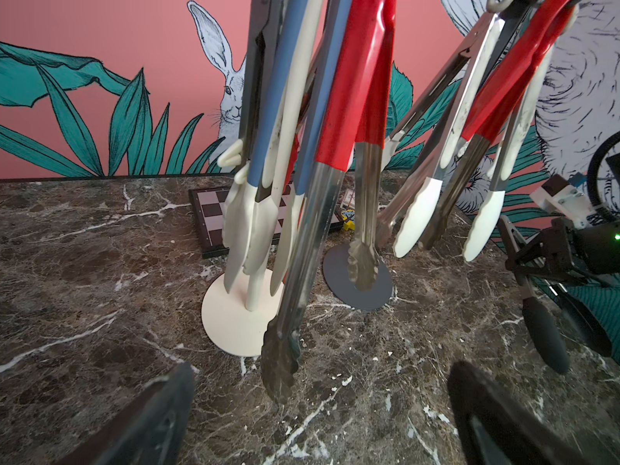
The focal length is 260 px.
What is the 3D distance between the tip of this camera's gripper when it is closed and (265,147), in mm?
122

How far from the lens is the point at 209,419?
30.6 cm

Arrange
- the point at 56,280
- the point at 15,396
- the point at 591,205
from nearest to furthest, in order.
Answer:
the point at 15,396 < the point at 591,205 < the point at 56,280

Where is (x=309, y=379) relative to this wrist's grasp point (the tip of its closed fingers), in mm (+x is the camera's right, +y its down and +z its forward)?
(-3, 139, 262)

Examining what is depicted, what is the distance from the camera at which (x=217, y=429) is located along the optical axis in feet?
0.99

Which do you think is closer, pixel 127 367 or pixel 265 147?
pixel 265 147

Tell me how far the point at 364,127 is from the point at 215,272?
0.34m

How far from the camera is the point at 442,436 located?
13.80 inches

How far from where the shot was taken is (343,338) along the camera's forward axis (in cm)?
41.0

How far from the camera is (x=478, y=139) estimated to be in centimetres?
29.2

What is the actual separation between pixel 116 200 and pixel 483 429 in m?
0.58

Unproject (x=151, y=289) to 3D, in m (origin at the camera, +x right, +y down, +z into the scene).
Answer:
(-0.231, 0.077, 0.391)

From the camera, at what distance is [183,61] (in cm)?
46.5

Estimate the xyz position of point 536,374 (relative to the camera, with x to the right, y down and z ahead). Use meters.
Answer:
(0.395, 0.232, 0.446)

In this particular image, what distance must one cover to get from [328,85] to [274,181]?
0.290 feet

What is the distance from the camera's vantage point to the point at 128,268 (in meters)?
0.40

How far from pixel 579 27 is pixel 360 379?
2.720ft

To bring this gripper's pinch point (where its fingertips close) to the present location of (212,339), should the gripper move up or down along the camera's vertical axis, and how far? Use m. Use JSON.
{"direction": "down", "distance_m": 0.087}

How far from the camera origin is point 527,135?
0.66 m

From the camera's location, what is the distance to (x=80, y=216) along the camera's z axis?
442 millimetres

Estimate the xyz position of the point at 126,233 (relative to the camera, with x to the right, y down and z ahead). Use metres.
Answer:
(-0.304, 0.001, 0.443)

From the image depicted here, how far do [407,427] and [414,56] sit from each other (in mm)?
739

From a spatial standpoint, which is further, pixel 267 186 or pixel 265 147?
pixel 267 186

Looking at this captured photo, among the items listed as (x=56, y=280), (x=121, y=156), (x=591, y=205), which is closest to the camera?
(x=591, y=205)

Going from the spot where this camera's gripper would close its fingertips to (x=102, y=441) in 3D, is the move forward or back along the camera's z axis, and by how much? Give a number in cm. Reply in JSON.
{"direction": "back", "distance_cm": 3.3}

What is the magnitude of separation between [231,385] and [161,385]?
0.29 m

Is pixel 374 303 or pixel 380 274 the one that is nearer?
pixel 374 303
